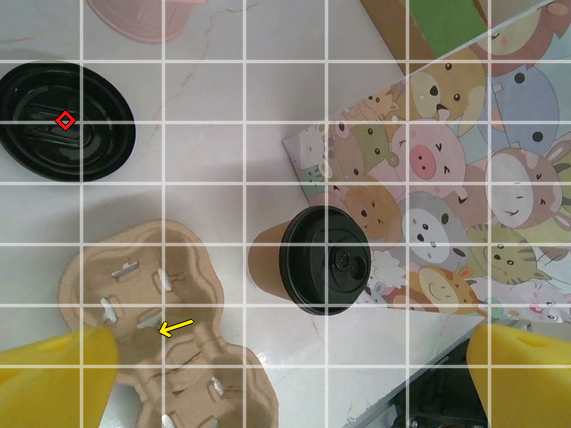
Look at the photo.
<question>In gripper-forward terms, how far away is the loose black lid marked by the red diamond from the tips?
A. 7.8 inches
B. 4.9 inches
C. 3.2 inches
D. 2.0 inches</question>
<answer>A</answer>
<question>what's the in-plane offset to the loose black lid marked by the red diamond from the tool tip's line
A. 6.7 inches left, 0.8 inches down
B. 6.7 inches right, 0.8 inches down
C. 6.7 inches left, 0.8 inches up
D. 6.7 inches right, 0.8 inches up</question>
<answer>C</answer>
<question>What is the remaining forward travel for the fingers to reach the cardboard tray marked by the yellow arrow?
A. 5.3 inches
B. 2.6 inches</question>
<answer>A</answer>
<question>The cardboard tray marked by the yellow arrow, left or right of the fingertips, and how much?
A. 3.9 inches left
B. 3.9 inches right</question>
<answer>A</answer>
